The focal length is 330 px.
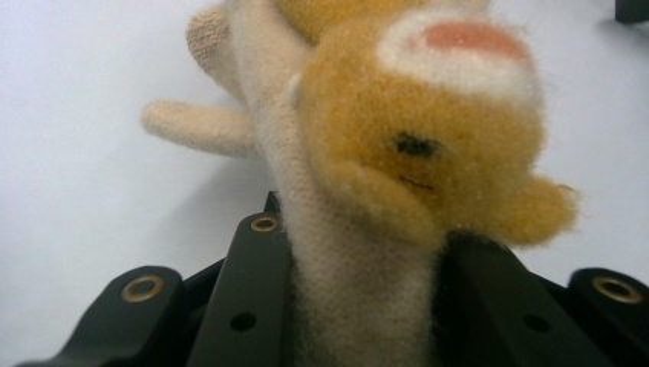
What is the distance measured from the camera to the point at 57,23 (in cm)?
18.5

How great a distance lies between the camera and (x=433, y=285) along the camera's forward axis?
2.89 inches

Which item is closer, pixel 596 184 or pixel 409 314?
pixel 409 314

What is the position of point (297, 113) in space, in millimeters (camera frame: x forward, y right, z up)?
(74, -6, 16)

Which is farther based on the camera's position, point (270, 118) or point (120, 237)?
point (120, 237)

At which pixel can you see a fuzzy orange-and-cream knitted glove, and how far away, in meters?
(368,190), 0.063 meters

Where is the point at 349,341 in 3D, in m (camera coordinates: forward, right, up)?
(0.070, 0.005, -0.033)

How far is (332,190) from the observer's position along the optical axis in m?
0.07

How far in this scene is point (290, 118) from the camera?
7.6 cm

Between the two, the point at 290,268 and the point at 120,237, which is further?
the point at 120,237

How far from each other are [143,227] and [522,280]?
0.499 ft

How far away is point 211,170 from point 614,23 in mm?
246

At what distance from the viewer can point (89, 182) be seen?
15.9cm

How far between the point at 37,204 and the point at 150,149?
0.06 metres

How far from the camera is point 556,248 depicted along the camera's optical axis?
0.16 m

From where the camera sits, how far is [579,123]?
0.577 ft

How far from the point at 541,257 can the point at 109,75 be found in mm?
236

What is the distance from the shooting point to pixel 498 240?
2.97 inches
